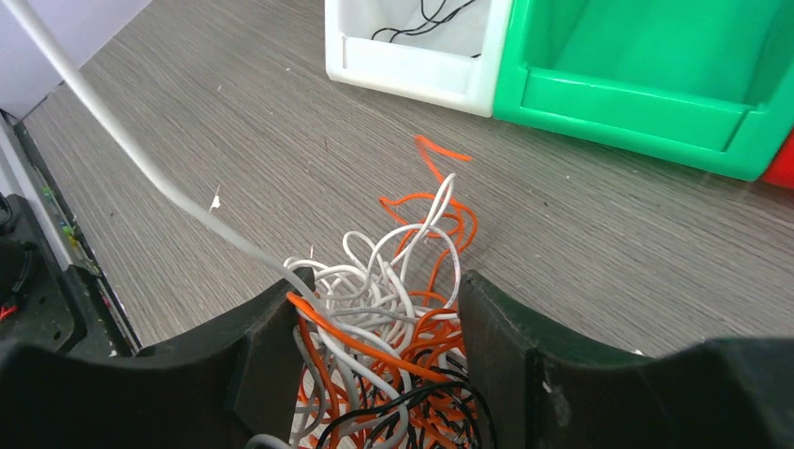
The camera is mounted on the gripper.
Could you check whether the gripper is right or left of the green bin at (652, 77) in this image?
left
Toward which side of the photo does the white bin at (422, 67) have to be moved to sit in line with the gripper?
left
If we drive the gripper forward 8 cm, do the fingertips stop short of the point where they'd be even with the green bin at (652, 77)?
yes
